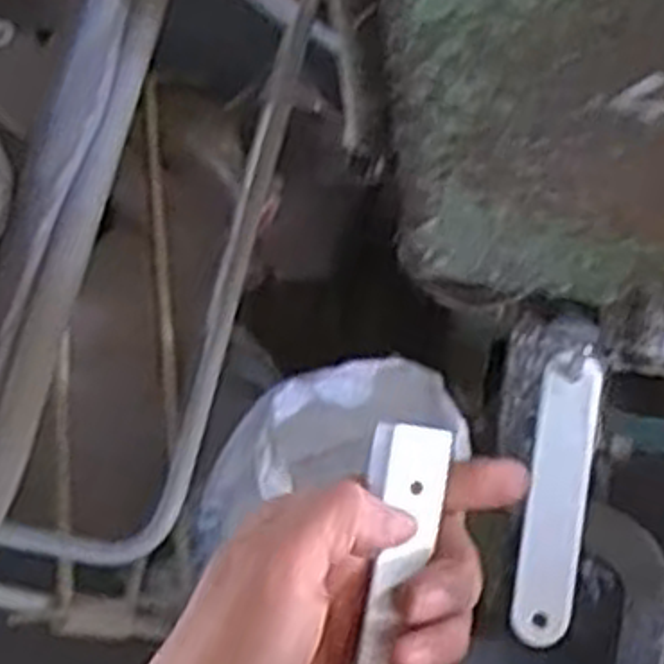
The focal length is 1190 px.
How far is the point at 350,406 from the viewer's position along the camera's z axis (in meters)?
1.148

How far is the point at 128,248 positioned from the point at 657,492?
2.071 feet

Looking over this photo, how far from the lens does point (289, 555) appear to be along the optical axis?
1.063ft

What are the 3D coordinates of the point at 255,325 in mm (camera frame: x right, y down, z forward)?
(-92, -8, 1475)

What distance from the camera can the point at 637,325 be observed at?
20.4cm

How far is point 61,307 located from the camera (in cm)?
58.2

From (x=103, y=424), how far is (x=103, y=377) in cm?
5.2

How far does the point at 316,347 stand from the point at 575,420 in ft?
3.466

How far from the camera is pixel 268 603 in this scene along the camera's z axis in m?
0.318

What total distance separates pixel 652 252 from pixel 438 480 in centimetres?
21.0

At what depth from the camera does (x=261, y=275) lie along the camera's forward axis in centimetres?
150.4

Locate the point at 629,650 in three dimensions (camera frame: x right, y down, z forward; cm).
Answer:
(29.9, 32.0, 118.8)

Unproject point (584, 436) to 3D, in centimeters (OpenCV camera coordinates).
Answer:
(7.8, 3.2, 36.5)

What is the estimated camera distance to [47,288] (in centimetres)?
57.6

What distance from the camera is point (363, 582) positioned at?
364mm

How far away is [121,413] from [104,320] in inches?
4.17

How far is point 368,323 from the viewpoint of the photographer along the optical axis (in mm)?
1410
